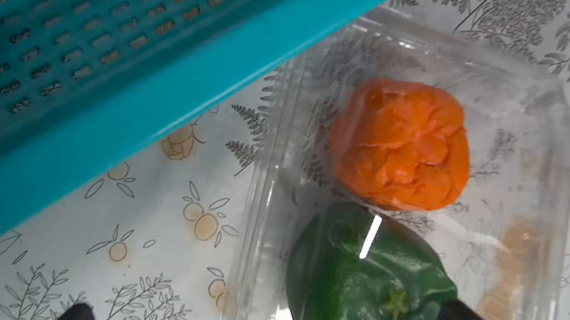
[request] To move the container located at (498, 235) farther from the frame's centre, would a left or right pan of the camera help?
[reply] Left.
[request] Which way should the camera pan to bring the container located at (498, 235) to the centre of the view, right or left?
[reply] Right.
